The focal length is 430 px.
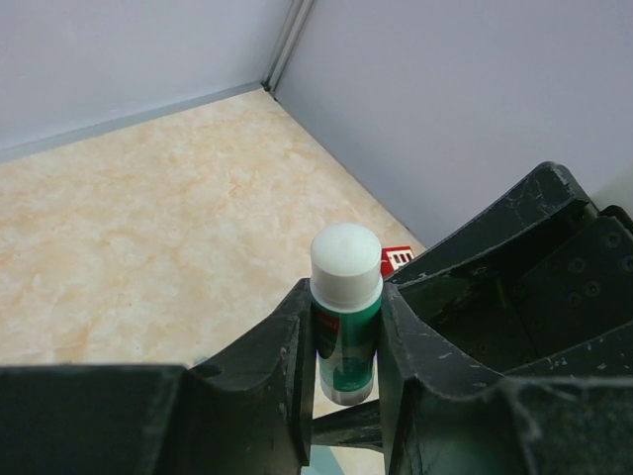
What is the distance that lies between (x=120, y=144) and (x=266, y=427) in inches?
26.22

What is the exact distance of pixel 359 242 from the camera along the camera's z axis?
107 mm

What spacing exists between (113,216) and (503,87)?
60.4 centimetres

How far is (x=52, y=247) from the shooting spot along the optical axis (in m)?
0.52

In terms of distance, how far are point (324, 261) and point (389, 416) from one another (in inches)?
1.58

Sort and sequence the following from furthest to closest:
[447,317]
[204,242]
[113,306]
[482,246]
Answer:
[204,242] → [113,306] → [447,317] → [482,246]

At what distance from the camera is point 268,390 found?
6.5cm

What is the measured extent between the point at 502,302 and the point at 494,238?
0.107 ft

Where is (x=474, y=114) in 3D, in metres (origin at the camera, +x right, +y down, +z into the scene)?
(0.265, -0.206, 0.698)

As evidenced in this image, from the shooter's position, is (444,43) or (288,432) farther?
(444,43)

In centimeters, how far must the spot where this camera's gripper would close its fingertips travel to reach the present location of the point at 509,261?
6.7

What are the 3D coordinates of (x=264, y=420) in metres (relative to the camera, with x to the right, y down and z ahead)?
(-0.007, 0.026, 0.062)

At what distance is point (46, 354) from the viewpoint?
1.500 ft

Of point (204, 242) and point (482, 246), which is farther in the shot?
point (204, 242)

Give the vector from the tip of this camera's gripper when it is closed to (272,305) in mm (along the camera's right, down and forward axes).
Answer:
(-70, 74, 449)

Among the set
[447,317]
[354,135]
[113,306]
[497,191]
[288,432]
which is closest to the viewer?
[288,432]

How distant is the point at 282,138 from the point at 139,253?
0.36 m

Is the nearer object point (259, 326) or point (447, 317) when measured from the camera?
point (259, 326)

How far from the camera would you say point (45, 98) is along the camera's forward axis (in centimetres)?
56.9

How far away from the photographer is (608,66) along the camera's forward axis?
21.97 inches

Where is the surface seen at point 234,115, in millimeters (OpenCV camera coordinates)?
(-147, -222, 789)

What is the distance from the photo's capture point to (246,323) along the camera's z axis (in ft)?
1.86

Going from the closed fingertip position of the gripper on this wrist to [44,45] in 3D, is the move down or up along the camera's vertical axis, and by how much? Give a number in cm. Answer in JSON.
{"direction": "up", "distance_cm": 24.3}

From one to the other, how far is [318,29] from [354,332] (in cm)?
80.7

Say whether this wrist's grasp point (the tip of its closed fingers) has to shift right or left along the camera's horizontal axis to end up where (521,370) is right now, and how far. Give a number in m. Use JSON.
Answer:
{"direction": "right", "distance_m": 0.058}

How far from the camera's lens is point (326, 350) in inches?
4.94

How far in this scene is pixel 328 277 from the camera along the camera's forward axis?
4.06 inches
